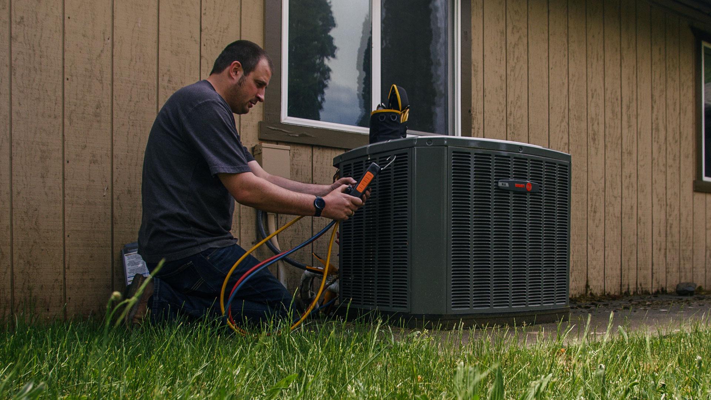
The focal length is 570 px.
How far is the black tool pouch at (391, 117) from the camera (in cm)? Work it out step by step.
Endpoints: (392, 84), (386, 140)
True span ~ 29.0 cm
Span in the image = sqrt((392 - 386)**2 + (140 - 84)**2) = 56 px
Depth = focal length * true span / span in the image = 570 * 29.0 / 56 = 295.2 cm
